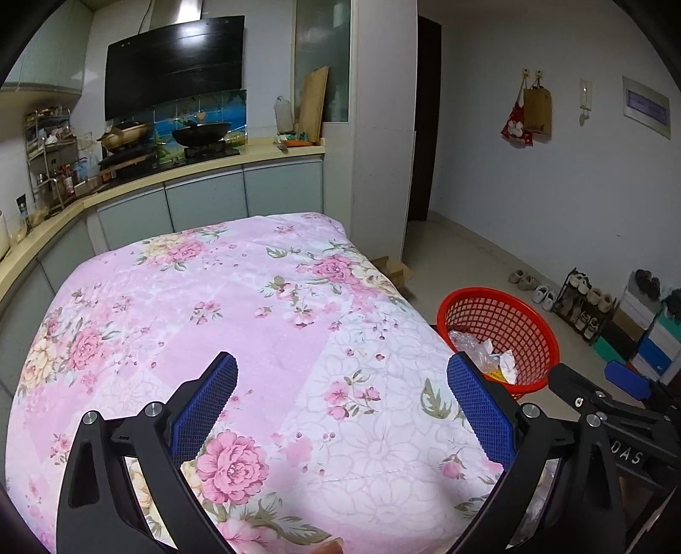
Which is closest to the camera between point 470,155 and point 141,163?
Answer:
point 141,163
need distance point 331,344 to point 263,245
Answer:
26.0 cm
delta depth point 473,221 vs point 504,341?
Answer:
165.0 cm
